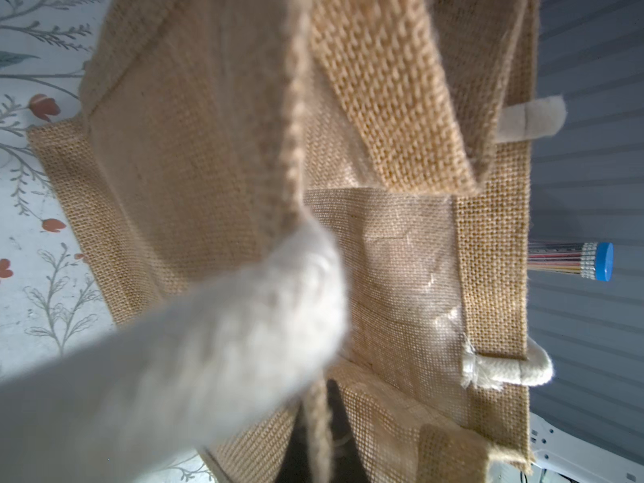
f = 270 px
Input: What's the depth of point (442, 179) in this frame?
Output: Roughly 7.4 cm.
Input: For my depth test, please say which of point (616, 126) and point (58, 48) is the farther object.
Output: Point (616, 126) is deeper.
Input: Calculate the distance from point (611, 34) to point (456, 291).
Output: Estimated: 63.3 cm.
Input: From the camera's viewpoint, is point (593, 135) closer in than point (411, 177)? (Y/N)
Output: N.
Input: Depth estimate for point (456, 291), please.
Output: Maybe 15.1 cm.
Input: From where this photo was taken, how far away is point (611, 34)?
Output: 46.4 cm.
